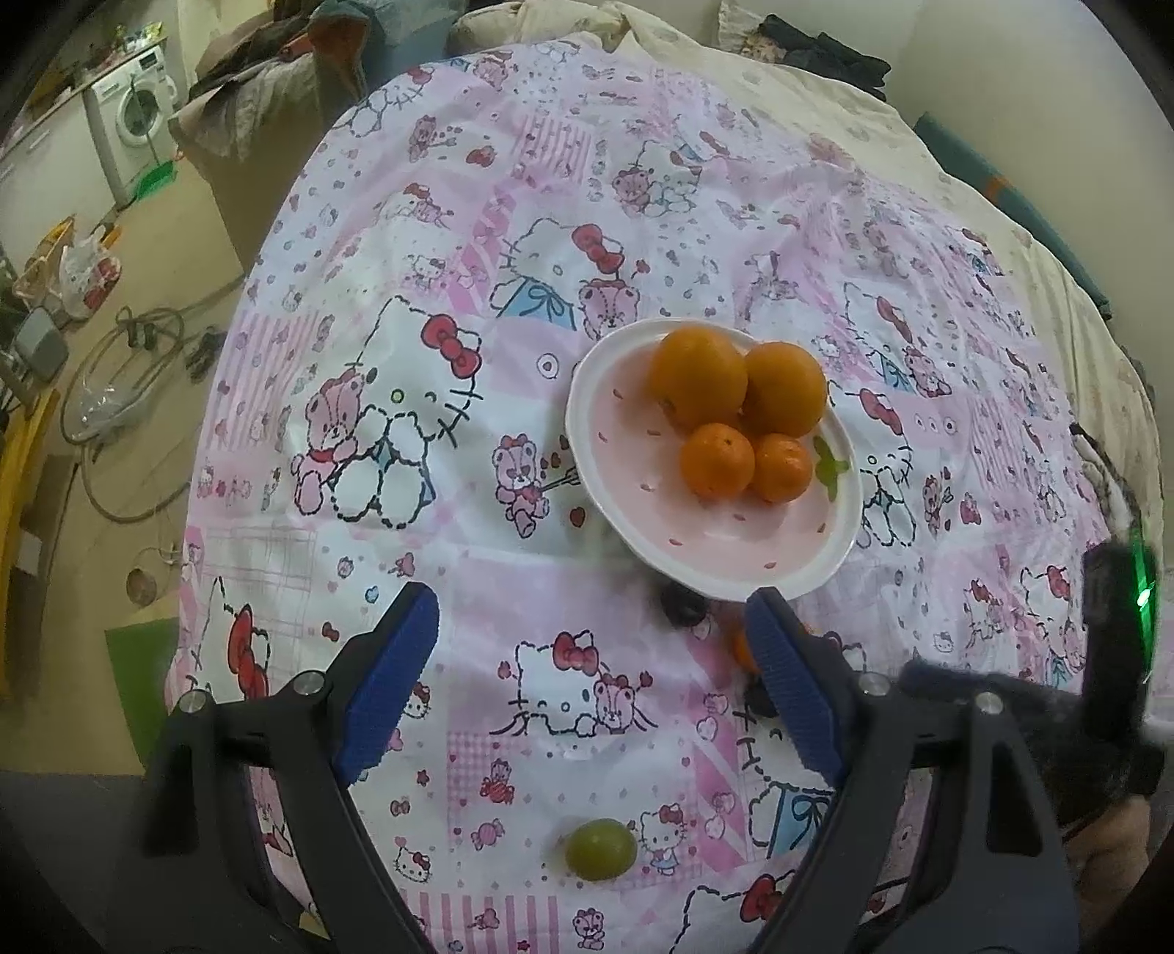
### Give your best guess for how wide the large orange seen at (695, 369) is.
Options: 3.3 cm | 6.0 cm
6.0 cm

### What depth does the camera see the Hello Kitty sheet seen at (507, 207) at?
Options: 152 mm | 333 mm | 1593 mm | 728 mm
333 mm

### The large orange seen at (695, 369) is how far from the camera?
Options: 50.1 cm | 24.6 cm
24.6 cm

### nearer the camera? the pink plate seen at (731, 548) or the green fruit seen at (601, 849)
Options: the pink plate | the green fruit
the green fruit

